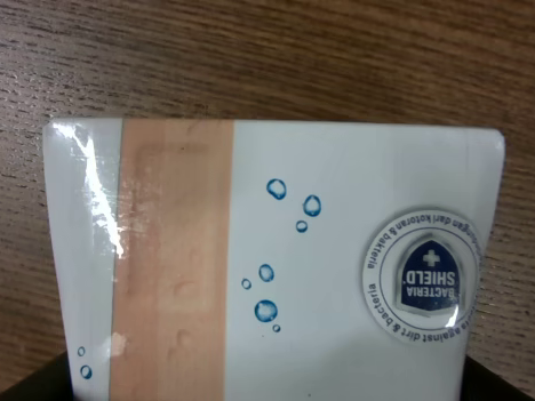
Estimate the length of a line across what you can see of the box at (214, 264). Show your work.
Physical size ≈ 7.3 cm
Edges: (55, 264), (480, 264)
Size in pixels = 480 − 55 = 425 px
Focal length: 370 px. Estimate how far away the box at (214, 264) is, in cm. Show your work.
Depth = focal length × physical size / size in pixels = 370 × 7.3 / 425 = 6.4 cm
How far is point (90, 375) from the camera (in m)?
0.06
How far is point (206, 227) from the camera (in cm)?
6.1
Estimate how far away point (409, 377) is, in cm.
6.2
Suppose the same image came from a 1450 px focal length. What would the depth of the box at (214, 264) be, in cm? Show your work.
Depth = focal length × physical size / size in pixels = 1450 × 7.3 / 425 = 24.9 cm
